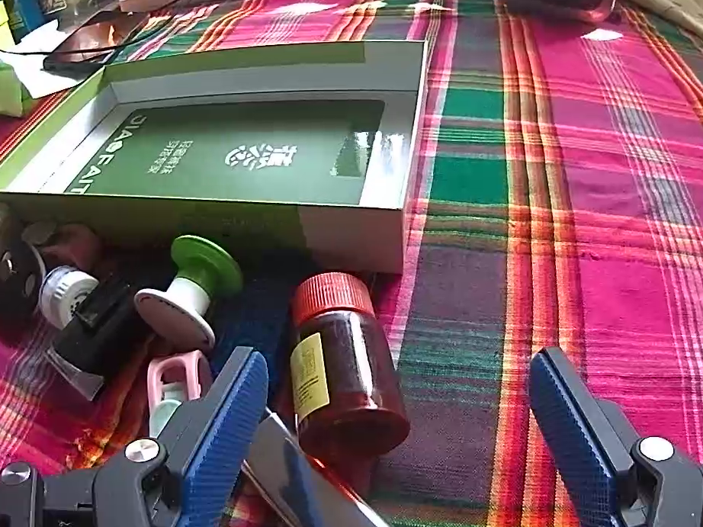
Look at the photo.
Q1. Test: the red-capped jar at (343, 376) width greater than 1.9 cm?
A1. Yes.

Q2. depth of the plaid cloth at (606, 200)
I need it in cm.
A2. 21.2 cm.

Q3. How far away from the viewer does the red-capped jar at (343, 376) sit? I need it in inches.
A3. 4.8 in.

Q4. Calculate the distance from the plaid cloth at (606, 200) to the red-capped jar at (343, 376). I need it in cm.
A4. 15.8 cm.

